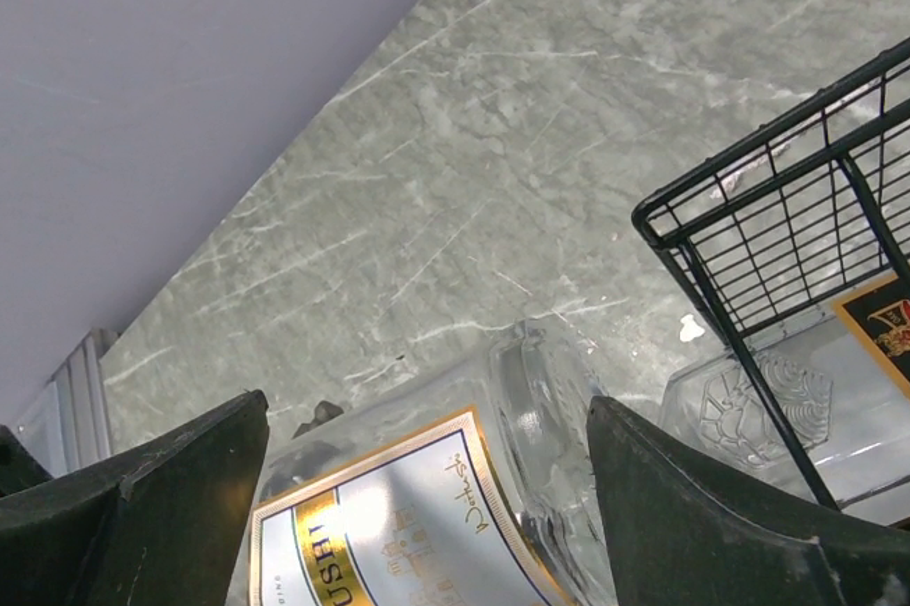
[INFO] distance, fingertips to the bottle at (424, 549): 1.4 inches
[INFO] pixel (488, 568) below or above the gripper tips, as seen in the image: below
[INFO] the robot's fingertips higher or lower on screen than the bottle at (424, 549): higher
